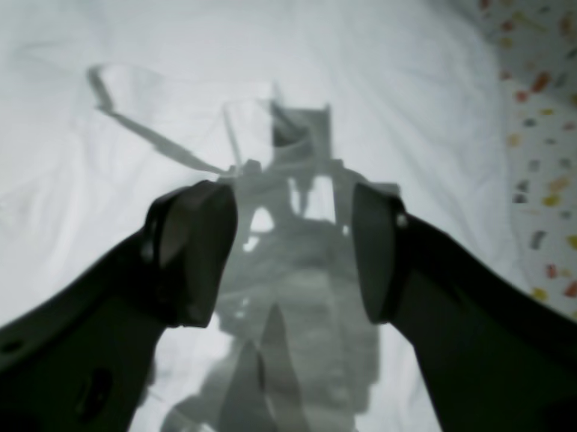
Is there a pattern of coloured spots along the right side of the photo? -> Yes, there are coloured spots there.
Can you tell how far point 272,162 is from the camera (millimeters)? -> About 208 millimeters from the camera.
Need depth of point 187,228 from the camera. Use millimeters. -> Estimated at 81 millimeters.
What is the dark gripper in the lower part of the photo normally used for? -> It is used for grasping and holding objects.
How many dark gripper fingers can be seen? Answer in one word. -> Two
Need depth of the spot seen at 29,156 from the camera. Use millimeters. -> The depth is 192 millimeters.
How far is point 308,333 from where the picture was taken (millimeters)? -> About 200 millimeters.
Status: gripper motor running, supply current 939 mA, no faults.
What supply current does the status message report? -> The reported supply current is 939 mA.
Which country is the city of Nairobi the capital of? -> Nairobi is the capital of Kenya.
